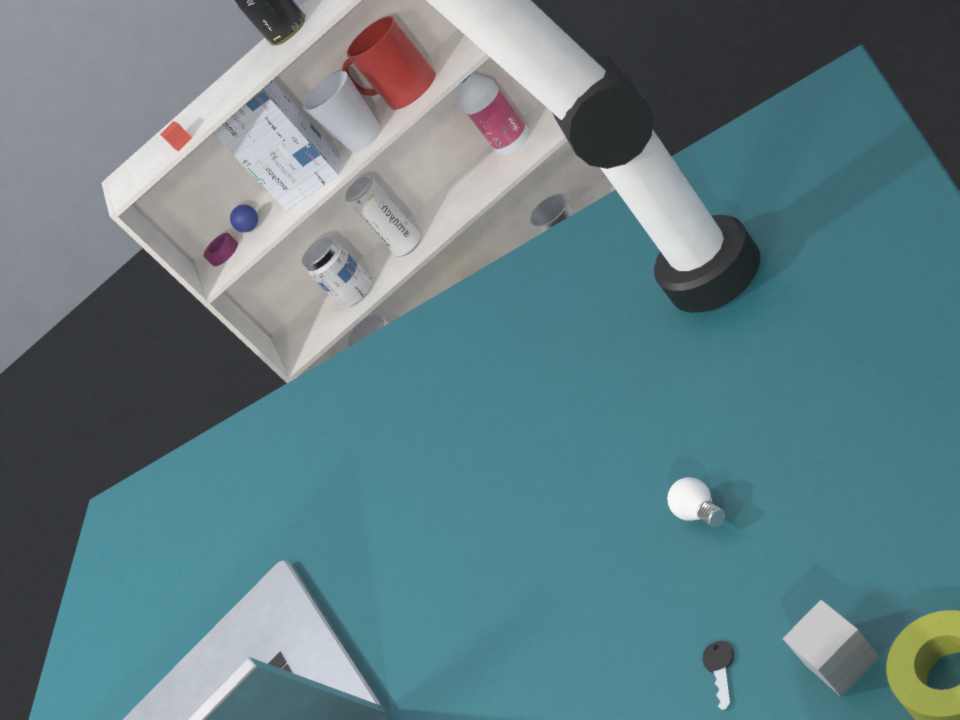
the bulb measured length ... 1.6 inches
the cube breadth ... 1.7 inches
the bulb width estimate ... 1.0 inches
